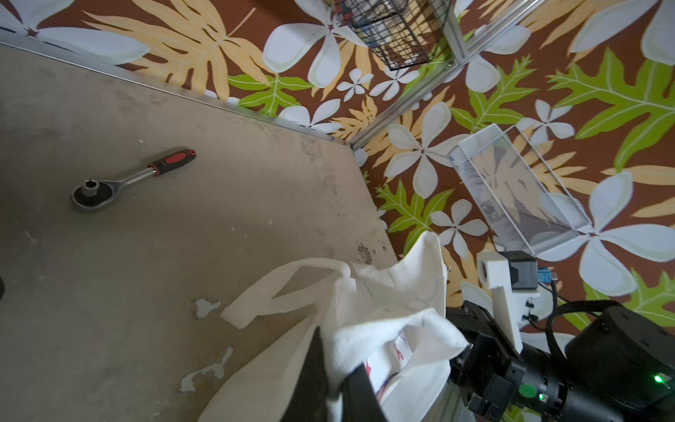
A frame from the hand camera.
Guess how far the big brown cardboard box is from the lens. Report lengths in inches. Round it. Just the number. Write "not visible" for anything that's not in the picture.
not visible

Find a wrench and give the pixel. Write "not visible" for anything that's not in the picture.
(135,178)

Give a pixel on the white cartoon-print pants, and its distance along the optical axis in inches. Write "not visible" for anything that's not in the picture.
not visible

